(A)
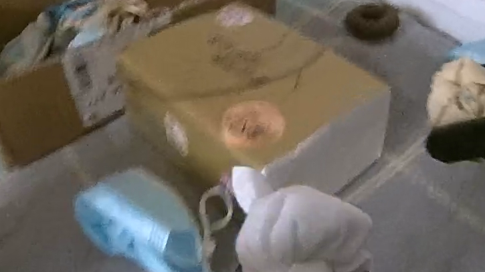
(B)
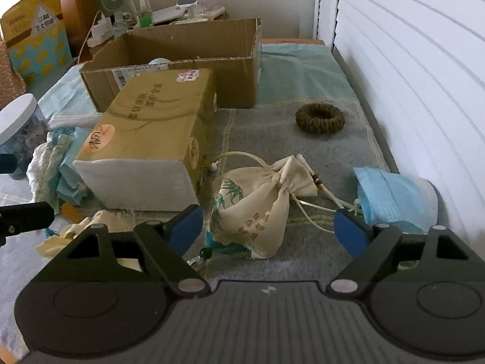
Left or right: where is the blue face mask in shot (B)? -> right
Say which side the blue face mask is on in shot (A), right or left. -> left
